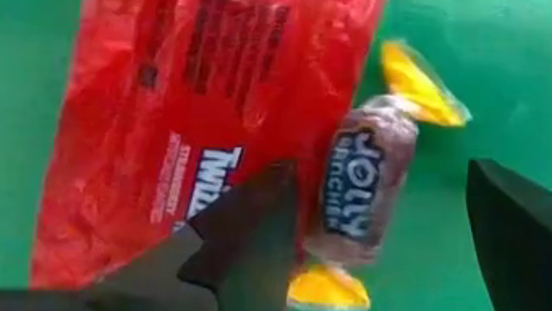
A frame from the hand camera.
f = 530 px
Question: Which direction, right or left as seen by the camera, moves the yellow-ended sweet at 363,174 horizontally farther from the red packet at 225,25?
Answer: Right

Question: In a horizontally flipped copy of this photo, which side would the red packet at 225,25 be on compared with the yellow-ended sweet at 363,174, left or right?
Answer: Right

